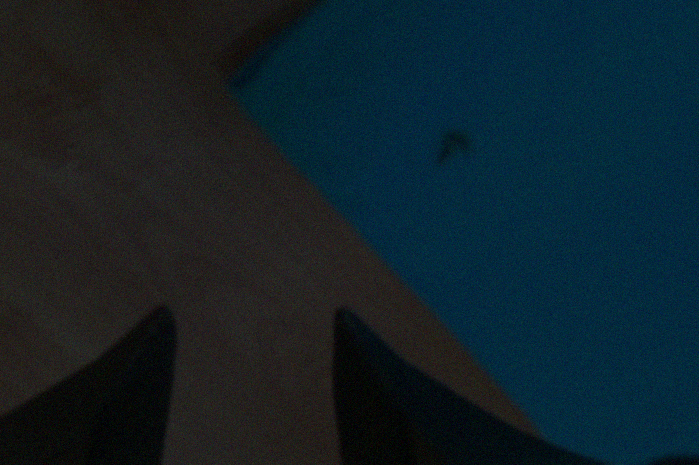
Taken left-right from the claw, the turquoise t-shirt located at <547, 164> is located 10cm to the right.
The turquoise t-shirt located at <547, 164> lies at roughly 22cm from the camera.
